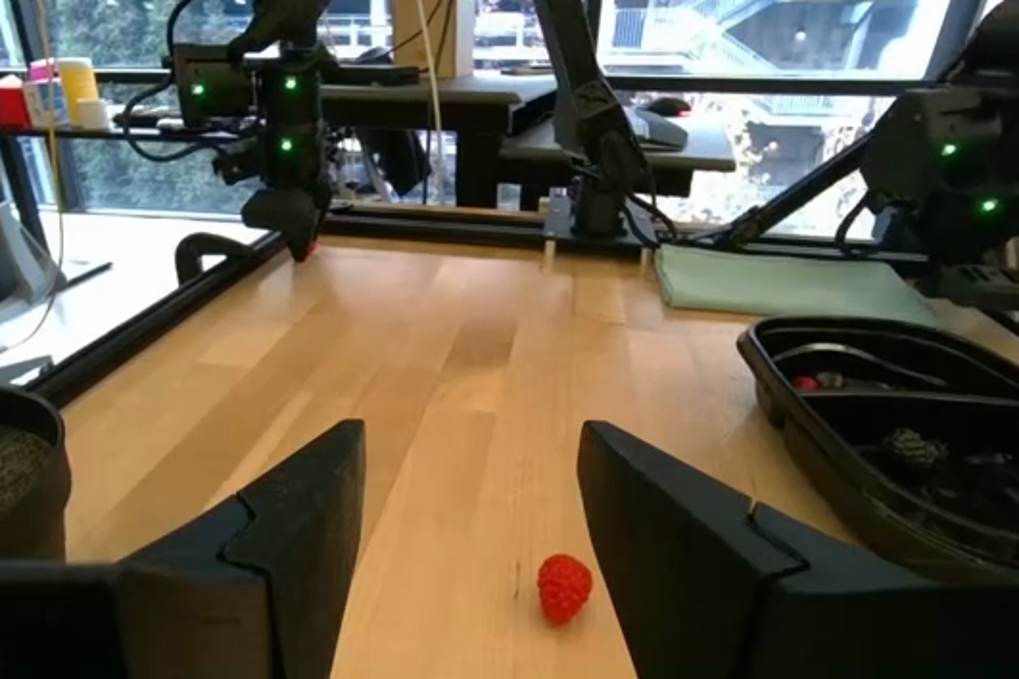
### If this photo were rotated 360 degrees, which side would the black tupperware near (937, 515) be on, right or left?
right

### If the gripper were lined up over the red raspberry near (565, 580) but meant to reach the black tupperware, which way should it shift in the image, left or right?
right

